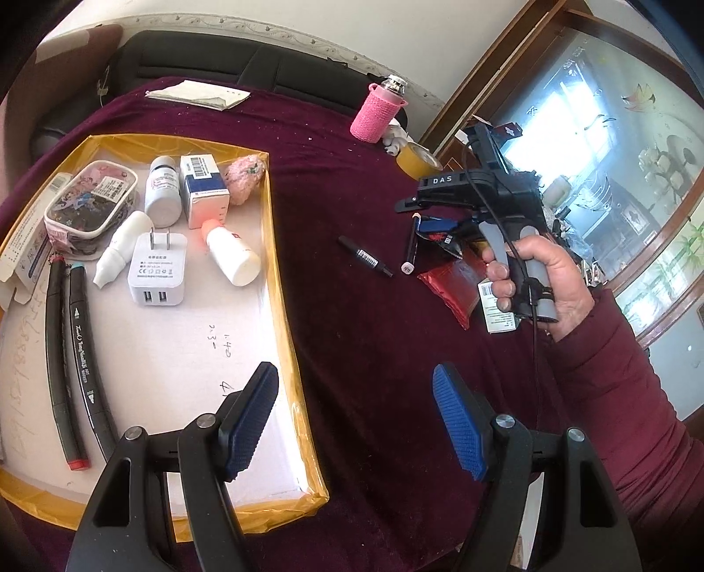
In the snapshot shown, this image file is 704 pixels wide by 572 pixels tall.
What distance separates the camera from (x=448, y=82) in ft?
4.522

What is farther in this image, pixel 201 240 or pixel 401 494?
pixel 201 240

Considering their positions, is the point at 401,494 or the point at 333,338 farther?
the point at 333,338

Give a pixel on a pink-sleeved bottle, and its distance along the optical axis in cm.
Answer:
(379, 109), 49.5 cm

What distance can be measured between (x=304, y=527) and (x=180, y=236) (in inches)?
8.01

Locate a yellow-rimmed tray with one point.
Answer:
[282, 281]

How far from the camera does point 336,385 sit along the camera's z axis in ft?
0.596

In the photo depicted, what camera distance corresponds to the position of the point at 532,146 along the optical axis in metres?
1.066

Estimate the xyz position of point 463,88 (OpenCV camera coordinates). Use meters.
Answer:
(0.708, -1.331, 1.223)

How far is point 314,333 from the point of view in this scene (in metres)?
0.200

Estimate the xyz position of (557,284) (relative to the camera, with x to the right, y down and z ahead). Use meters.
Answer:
(0.181, -0.012, 0.188)

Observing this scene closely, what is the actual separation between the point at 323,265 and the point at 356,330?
69 millimetres

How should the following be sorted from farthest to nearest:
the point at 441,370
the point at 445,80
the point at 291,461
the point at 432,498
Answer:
the point at 445,80
the point at 432,498
the point at 291,461
the point at 441,370

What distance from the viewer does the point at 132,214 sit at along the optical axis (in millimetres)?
143

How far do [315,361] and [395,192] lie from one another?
361 millimetres

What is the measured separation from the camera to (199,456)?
0.055 m

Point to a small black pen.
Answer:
(365, 255)

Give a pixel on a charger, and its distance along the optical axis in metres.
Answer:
(155, 273), 0.135 metres

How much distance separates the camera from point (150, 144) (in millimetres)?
185

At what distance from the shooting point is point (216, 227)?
185mm

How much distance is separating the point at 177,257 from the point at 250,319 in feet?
0.219
